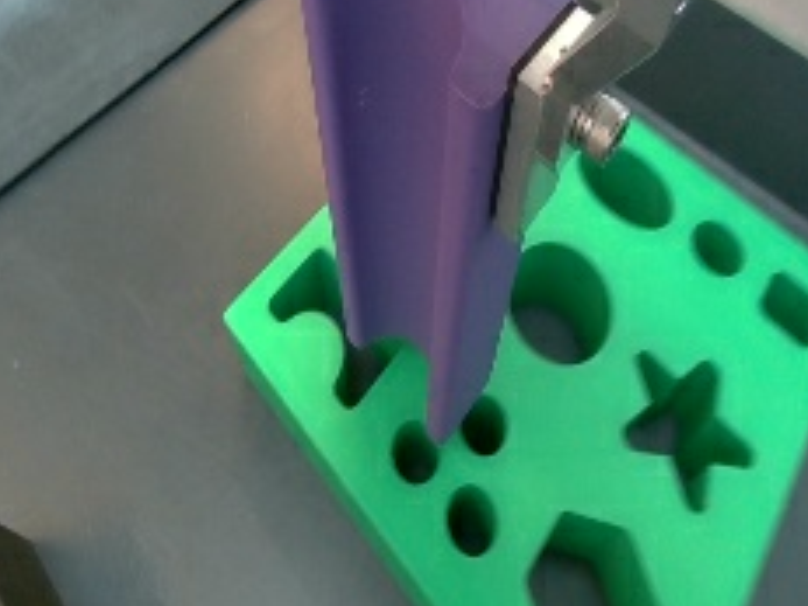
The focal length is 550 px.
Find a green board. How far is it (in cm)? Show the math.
Location: (669, 359)
Edge pixels: (377, 544), (795, 239)
Size in pixels = √((795 - 377)² + (544 - 239)²) = 517 px
Real size ≈ 23.7 cm
Distance = focal length · real size / size in pixels = 550 · 23.7 / 517 = 25.2 cm
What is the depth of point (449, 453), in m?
0.231
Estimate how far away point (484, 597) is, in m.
0.206
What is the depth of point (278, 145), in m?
0.372
